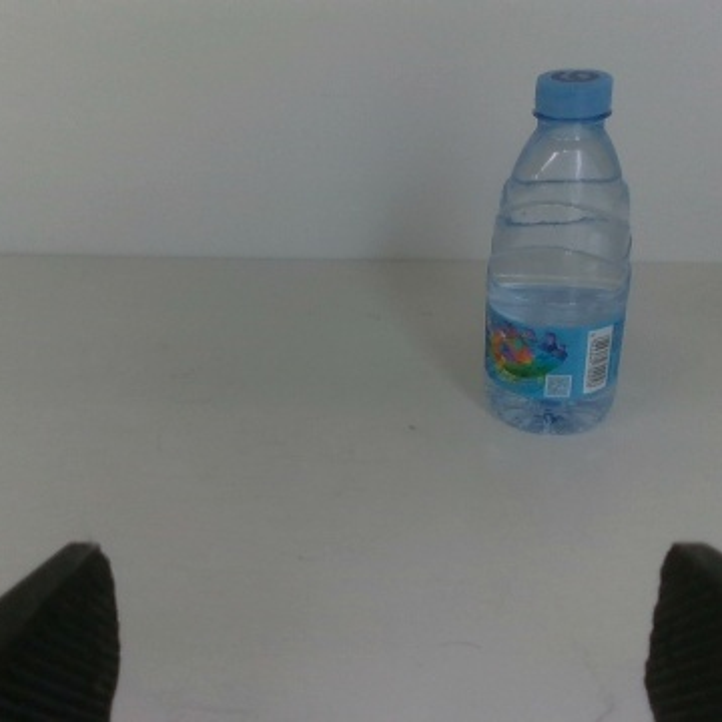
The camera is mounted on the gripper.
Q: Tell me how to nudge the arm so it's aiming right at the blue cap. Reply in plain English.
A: Jog 8.8 cm right and 4.5 cm up.
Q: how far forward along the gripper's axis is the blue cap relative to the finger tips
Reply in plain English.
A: That'd be 28.9 cm.
